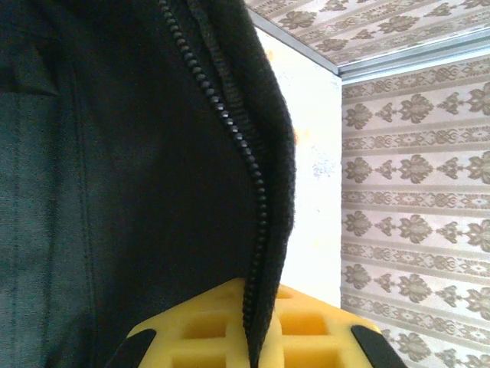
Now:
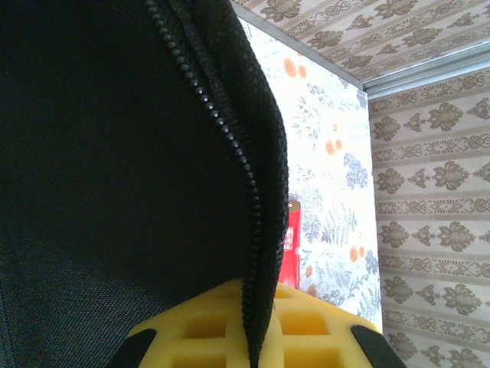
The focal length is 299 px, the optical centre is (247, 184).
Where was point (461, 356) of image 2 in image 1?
[408, 339]
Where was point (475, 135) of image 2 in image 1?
[442, 129]
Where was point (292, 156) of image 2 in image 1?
hidden
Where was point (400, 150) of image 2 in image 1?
[370, 140]
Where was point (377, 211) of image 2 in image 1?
[343, 199]
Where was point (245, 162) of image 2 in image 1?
moved
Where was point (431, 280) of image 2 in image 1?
[388, 268]
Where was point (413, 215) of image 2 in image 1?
[378, 206]
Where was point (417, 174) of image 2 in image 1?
[385, 165]
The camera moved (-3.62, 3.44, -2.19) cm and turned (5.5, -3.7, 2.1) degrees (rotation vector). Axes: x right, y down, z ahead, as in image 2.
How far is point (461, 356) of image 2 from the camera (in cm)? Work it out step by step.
Same point in image 1: (408, 339)
Lens distortion: small
Without the rotation = (408, 339) rotated by (-5.5, 3.7, -2.1) degrees = (451, 378)
Parallax in y = 378 - 356 = 22 px
Pixels from centre = 378 - 184 = 194 px
Depth = (focal length * move down - pixels from centre * move ahead) / parallax = (299 * 3.44 - 194 * (-2.19)) / 22 = (1028.56 - (-424.86)) / 22 = 1453.42 / 22 = 66.1 cm
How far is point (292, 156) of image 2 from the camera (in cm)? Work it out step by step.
Same point in image 1: hidden, so can't triangulate
Depth ~ 51.5 cm
